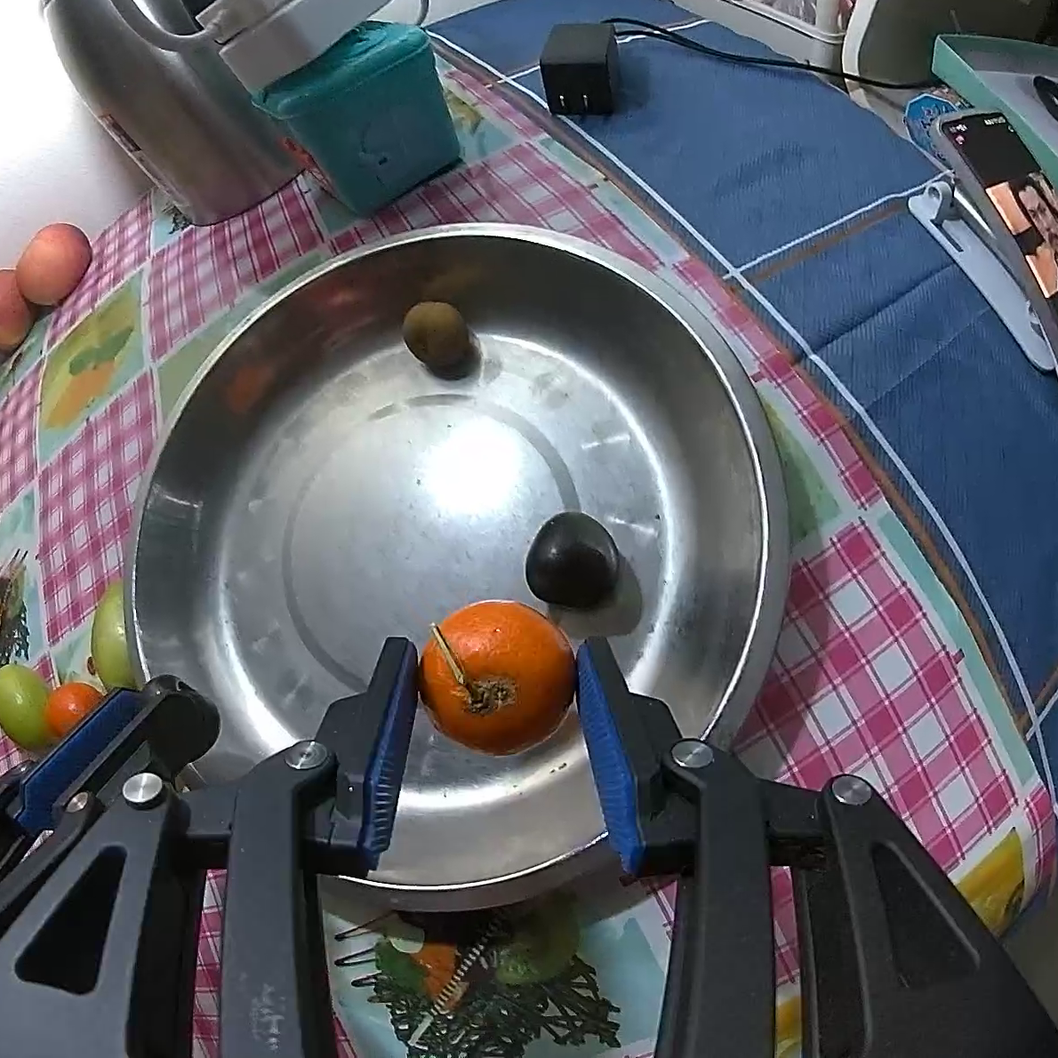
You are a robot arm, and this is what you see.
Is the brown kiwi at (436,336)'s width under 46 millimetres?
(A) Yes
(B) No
A
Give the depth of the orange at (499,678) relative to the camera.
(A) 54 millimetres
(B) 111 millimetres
B
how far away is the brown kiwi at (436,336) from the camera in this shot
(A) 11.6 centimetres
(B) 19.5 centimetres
B
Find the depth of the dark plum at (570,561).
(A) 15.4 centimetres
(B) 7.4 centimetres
A
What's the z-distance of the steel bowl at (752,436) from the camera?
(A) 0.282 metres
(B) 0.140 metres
B
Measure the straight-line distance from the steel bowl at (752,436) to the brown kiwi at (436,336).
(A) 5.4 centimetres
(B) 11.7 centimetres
B
